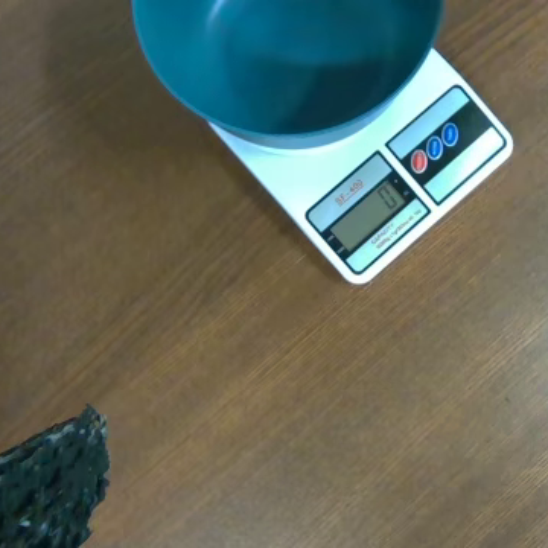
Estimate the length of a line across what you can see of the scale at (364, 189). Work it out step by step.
Real size ~ 15.3 cm
Opposite edges: (285, 209), (450, 64)
Size in pixels = sqrt((450 - 285)**2 + (209 - 64)**2) = 220 px
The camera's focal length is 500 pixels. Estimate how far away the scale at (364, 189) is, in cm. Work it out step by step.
Distance = focal length * real size / size in pixels = 500 * 15.3 / 220 = 34.8 cm
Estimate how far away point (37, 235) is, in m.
0.354
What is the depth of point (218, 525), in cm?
32.9
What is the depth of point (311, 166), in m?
0.334
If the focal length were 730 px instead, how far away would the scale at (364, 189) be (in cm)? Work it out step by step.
Distance = focal length * real size / size in pixels = 730 * 15.3 / 220 = 50.8 cm
